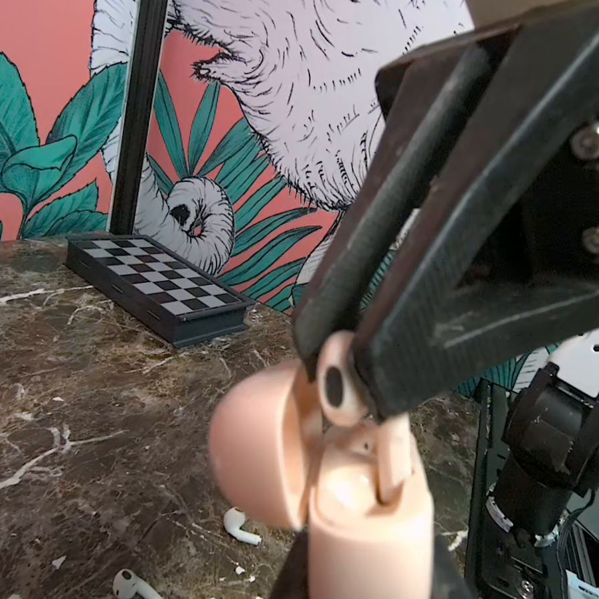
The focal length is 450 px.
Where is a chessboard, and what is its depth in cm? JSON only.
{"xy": [182, 303], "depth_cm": 56.4}
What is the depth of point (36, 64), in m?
0.64
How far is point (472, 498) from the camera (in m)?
0.47
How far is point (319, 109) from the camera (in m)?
0.73
